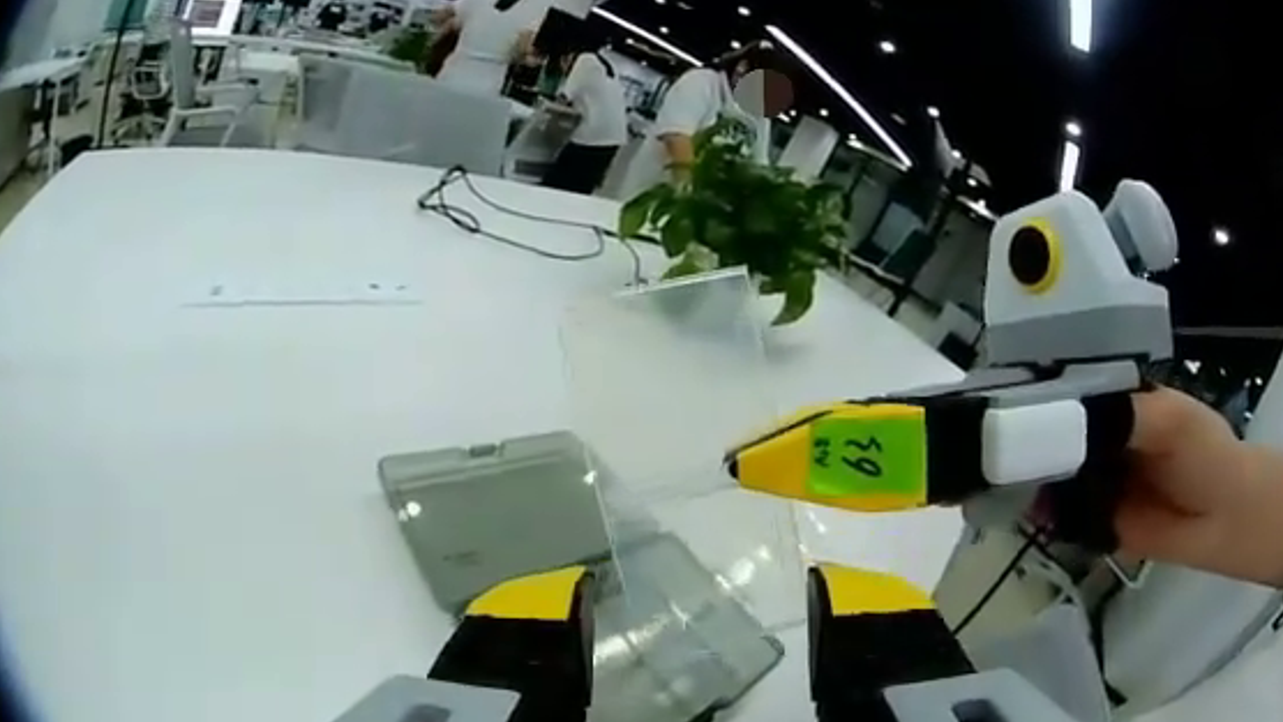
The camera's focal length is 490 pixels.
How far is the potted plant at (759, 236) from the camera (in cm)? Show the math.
Real size ≈ 27.8 cm
Edges: (654, 188), (824, 266)
Size in the image = sqrt((824 - 654)^2 + (266 - 188)^2) = 187 px
Depth = focal length * real size / size in the image = 490 * 27.8 / 187 = 72.8 cm
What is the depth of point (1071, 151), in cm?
309.2
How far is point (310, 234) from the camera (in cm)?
47.1
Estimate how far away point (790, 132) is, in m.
5.08
